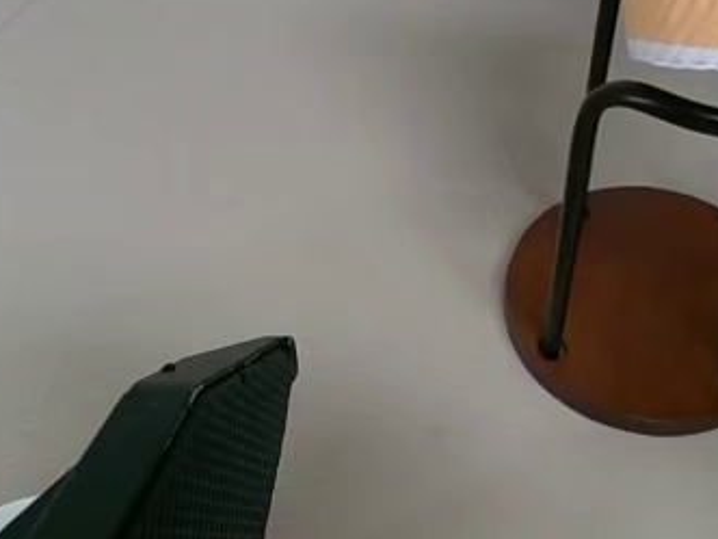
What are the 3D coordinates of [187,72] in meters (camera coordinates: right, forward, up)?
(-0.075, 0.400, 0.088)

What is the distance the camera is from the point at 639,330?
0.284 metres

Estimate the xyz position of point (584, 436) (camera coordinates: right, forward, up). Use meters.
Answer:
(0.074, 0.274, -0.055)

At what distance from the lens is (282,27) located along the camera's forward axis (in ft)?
1.360

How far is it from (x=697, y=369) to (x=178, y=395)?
9.19 inches

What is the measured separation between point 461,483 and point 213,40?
0.247 metres

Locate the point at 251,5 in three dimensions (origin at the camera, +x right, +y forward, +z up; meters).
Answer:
(-0.050, 0.427, 0.127)

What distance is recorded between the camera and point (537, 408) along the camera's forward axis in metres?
0.281

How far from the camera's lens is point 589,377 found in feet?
0.900

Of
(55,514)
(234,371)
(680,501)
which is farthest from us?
(680,501)

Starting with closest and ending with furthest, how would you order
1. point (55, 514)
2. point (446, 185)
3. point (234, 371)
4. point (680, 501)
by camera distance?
point (55, 514) → point (234, 371) → point (680, 501) → point (446, 185)

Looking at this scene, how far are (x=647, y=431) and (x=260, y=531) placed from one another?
0.670 ft

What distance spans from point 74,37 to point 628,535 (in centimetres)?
33.3

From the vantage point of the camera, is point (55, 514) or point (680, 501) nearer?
point (55, 514)

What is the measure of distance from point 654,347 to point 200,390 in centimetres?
23.1

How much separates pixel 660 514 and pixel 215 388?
0.701ft

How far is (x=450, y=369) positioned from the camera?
29.4 cm

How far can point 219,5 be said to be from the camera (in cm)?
42.9

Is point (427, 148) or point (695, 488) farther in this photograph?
point (427, 148)

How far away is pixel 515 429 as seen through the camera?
0.278 m

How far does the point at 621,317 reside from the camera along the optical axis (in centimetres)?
28.9

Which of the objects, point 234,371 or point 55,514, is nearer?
point 55,514

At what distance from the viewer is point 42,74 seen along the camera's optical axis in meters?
0.409
